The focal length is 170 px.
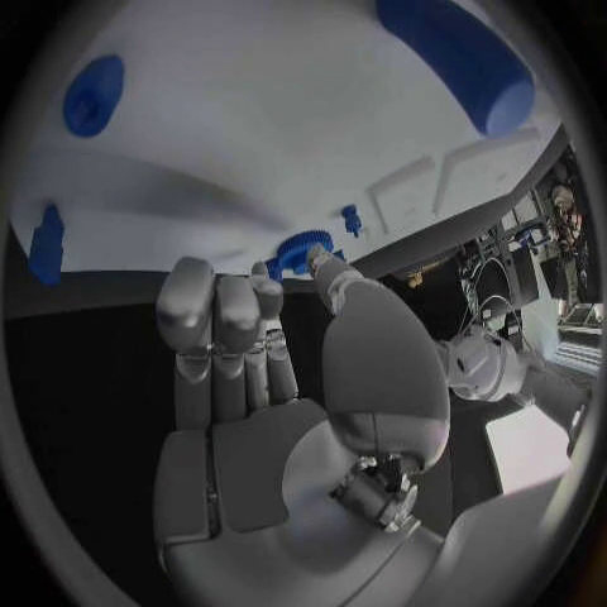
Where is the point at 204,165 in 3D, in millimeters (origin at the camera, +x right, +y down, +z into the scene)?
(-42, -50, 60)

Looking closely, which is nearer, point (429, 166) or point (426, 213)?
point (429, 166)

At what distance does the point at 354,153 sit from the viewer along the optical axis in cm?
7.7

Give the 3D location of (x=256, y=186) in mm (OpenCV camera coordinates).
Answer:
(-24, -52, 85)

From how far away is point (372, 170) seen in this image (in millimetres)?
91

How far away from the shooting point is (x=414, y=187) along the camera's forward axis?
105 mm

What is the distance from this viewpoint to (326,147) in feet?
0.232

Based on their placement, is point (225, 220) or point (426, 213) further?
point (426, 213)

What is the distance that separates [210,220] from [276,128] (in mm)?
66

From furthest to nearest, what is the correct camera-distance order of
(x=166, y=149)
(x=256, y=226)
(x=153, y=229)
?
(x=256, y=226), (x=153, y=229), (x=166, y=149)

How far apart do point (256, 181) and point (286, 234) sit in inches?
2.67

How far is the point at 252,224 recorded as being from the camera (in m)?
0.119

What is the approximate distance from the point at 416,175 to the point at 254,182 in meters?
0.111

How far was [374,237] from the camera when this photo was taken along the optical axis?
8.11 inches

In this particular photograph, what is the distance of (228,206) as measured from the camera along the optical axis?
0.093m

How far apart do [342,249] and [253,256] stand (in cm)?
12.0

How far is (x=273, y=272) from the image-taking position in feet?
0.604

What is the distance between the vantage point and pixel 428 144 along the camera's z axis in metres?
0.070

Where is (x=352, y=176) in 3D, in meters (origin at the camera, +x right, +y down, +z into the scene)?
(0.034, -0.065, 0.095)

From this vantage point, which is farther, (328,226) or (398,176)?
(328,226)

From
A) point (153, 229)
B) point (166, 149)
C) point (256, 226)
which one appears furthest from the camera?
point (256, 226)

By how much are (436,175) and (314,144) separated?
0.107 meters
